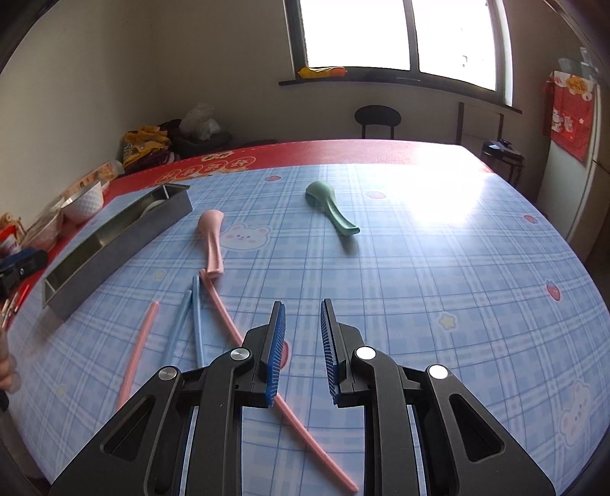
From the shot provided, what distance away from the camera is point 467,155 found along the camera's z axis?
44.6cm

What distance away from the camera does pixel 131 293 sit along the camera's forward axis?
0.700 feet

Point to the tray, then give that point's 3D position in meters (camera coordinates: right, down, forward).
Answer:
(126, 237), at (-0.231, -0.022, 0.250)

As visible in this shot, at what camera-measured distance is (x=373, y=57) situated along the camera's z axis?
0.966 meters

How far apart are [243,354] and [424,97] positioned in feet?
4.773

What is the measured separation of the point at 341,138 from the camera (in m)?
1.199

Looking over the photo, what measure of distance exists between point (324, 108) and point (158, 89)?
1053 millimetres

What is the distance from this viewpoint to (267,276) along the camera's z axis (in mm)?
213

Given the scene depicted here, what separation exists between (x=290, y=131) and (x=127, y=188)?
0.944m

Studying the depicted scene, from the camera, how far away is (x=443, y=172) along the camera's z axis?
36.5 centimetres

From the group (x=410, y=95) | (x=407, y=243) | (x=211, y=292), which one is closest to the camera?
(x=211, y=292)

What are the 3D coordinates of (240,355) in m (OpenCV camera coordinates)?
(-0.021, 0.036, 0.076)

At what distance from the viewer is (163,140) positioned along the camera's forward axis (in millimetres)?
900

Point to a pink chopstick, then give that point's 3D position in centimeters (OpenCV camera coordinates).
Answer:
[230,324], at (-5.4, 5.4, 16.9)

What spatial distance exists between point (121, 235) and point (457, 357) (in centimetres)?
37.5

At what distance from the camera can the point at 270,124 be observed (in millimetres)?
1186

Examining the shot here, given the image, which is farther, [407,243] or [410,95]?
[410,95]

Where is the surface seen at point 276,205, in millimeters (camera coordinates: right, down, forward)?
(-33, -66, 316)

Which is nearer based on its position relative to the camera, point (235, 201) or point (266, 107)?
point (235, 201)
